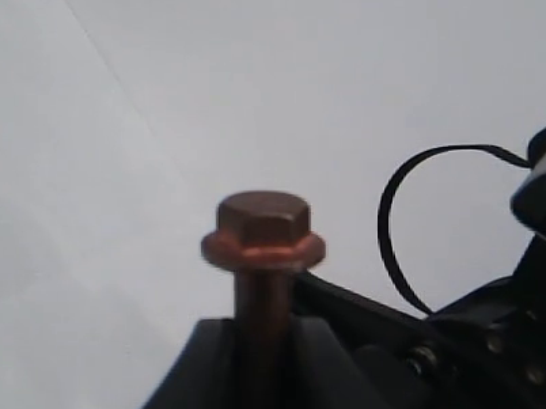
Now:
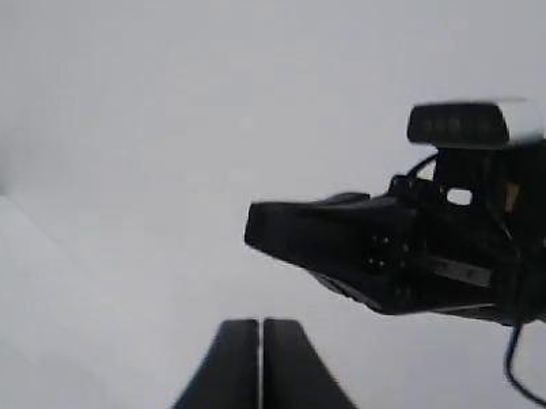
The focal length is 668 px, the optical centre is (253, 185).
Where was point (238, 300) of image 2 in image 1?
[297, 168]
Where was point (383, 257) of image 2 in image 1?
moved
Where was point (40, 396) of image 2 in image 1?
[63, 244]
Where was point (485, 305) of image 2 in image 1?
on the gripper
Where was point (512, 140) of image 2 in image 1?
moved
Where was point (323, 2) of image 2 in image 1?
out of view
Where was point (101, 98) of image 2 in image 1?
out of view
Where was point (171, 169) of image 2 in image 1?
out of view
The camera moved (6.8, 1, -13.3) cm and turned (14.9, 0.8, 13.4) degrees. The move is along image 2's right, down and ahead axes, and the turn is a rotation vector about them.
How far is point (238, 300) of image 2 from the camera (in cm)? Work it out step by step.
Same point in image 1: (297, 168)
Lens distortion: small
Corrected for the turn = (297, 168) rotated by (-14.9, -0.8, -13.4) degrees = (304, 334)
Parallax in x = 304 - 238 = 66 px
Pixels from centre = 304 - 253 = 51 px
Depth = (focal length × move right - pixels from centre × move ahead) / parallax = (668 × 6.8 - 51 × (-13.3)) / 66 = (4542.4 - (-678.3)) / 66 = 5220.7 / 66 = 79.1 cm
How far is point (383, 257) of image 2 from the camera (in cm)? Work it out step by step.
Same point in image 1: it moved, so can't triangulate
Estimated depth ≈ 32.6 cm
